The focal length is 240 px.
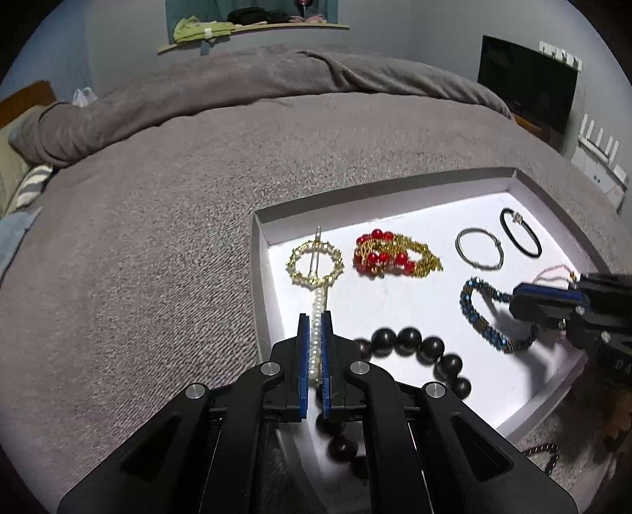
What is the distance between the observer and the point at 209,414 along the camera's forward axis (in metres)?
0.06

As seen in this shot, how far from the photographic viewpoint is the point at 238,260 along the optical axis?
0.574 feet

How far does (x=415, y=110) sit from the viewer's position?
431 millimetres

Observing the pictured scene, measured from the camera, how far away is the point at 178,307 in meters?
0.15

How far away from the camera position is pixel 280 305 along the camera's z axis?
152 millimetres

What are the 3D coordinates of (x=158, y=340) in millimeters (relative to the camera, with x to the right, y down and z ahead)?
(-104, 52, 131)

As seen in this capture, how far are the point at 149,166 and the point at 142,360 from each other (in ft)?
1.04

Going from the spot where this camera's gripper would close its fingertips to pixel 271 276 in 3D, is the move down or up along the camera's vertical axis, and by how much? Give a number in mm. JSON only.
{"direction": "up", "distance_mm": 24}

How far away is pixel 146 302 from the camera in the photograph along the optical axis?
0.15 metres

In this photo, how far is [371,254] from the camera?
15.9cm

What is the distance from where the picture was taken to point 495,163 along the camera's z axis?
28.4 cm

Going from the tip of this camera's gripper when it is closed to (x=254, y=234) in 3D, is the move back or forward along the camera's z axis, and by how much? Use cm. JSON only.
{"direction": "forward", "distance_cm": 2.2}

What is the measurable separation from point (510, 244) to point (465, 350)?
4.78 inches

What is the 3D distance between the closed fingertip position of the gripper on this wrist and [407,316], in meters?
0.06

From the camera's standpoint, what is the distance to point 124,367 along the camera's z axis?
116 millimetres

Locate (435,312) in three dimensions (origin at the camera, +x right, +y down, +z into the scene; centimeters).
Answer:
(7.7, 3.2, 14.1)

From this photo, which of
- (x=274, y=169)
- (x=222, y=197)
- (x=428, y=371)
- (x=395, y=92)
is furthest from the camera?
(x=395, y=92)

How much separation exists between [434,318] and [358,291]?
0.174ft

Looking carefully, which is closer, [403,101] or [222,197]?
[222,197]

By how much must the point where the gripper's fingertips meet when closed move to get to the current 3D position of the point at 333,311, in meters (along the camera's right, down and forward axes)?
(0.011, -0.004, 0.017)

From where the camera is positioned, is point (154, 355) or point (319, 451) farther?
point (154, 355)

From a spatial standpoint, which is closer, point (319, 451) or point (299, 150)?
point (319, 451)

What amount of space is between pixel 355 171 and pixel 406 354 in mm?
196

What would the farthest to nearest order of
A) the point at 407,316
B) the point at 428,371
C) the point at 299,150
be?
the point at 299,150 → the point at 407,316 → the point at 428,371

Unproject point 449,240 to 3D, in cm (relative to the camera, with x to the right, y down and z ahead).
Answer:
(10.9, -1.8, 17.9)

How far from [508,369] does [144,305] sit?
25.6cm

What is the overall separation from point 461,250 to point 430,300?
5.9cm
